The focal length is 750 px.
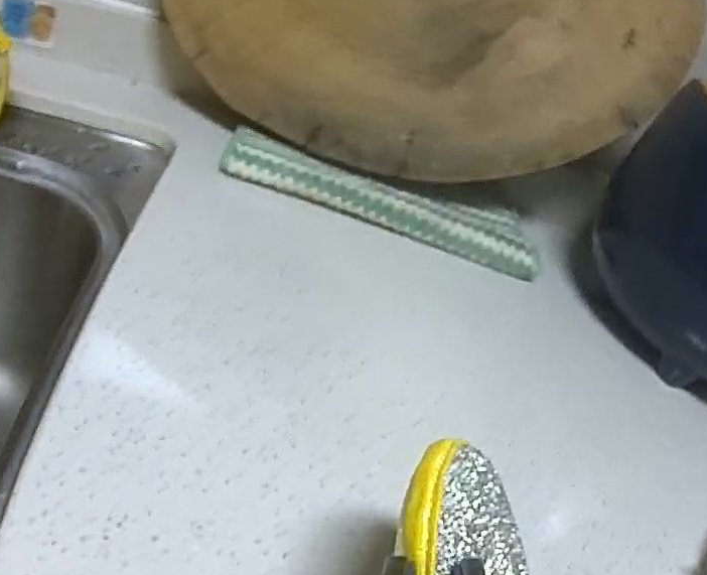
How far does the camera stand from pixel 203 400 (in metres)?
0.320

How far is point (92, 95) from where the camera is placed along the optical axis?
0.542 metres

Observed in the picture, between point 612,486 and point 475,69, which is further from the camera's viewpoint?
point 475,69

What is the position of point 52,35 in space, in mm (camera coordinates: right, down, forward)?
(-246, -211, 560)

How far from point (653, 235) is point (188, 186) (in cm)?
30.0

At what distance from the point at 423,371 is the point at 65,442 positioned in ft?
0.641

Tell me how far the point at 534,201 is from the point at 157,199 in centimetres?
33.9

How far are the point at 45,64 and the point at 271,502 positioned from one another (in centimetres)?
43.8

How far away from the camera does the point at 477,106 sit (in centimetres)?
52.6

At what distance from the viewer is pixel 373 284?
0.452 metres

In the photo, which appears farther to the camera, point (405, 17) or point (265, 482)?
point (405, 17)

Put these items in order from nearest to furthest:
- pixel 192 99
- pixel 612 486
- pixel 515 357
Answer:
1. pixel 612 486
2. pixel 515 357
3. pixel 192 99

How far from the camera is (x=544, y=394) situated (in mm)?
421

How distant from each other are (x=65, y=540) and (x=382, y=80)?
386 millimetres

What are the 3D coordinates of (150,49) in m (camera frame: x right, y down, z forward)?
(-0.164, -0.194, 0.573)

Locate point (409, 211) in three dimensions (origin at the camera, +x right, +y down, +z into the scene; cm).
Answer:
(3.7, -5.2, 51.0)

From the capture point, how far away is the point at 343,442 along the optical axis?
0.329m

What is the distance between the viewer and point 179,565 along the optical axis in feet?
0.810

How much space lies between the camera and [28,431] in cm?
27.8

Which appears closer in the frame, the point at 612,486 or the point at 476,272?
the point at 612,486

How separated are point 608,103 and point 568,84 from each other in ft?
0.110

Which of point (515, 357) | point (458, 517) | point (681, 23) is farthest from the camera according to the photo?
point (681, 23)

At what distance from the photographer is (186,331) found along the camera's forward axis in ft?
1.166
